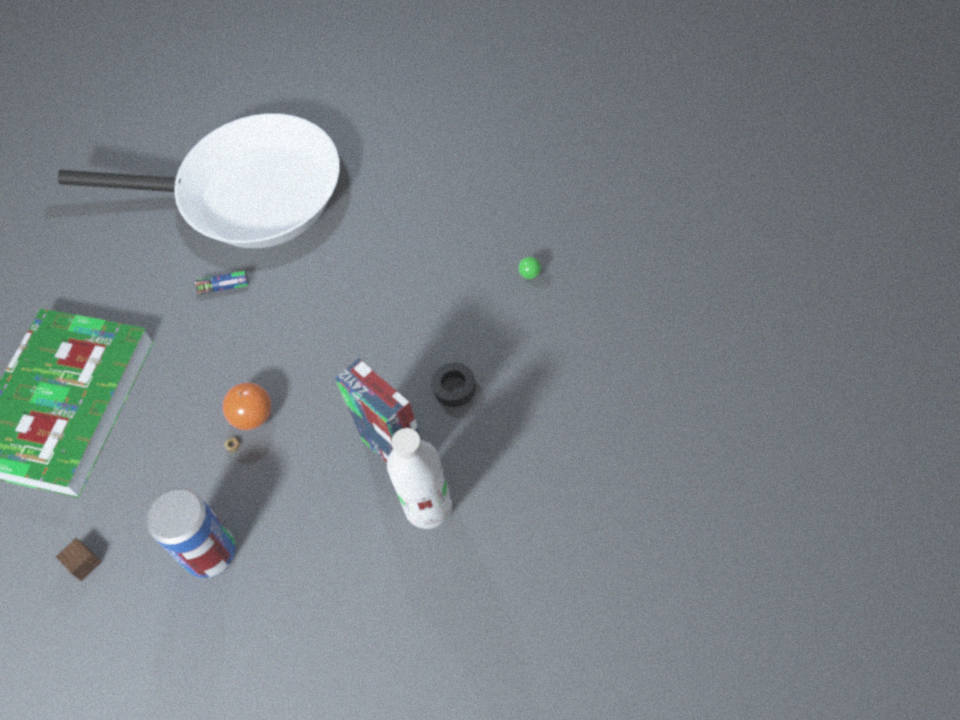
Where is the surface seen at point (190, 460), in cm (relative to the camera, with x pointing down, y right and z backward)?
(12.7, -36.7, -131.1)

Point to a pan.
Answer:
(244, 180)

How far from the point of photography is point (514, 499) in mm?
1243

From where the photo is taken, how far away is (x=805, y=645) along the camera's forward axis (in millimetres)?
1124

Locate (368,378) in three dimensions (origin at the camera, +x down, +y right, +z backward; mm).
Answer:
(21, -125, -1161)

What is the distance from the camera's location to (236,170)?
1.550 meters

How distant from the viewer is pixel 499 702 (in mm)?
1124

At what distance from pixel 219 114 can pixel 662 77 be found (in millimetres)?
689

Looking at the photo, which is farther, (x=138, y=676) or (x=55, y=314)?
(x=55, y=314)

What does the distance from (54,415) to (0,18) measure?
0.855 metres

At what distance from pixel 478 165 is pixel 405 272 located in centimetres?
21.1

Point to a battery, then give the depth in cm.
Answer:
[222,282], 142.7 cm

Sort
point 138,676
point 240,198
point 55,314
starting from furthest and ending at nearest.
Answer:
point 240,198 → point 55,314 → point 138,676

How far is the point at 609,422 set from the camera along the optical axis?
1.283 metres

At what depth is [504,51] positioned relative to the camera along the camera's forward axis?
5.352ft

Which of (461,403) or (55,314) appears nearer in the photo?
(461,403)

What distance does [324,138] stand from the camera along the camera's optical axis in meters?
1.516

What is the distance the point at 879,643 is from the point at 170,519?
2.572 ft

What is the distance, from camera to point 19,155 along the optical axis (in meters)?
1.614
